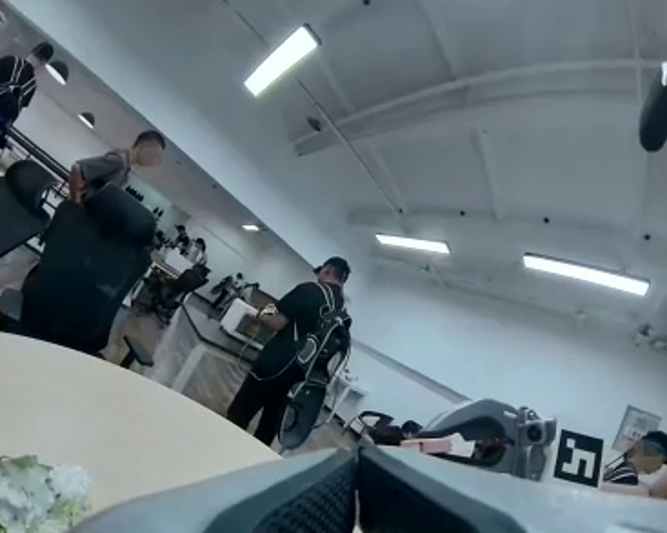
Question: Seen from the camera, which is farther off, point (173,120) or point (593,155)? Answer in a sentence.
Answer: The farther one is point (173,120).

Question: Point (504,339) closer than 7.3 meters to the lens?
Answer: yep

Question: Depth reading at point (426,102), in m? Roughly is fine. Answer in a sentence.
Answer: I'd say 2.5 meters.

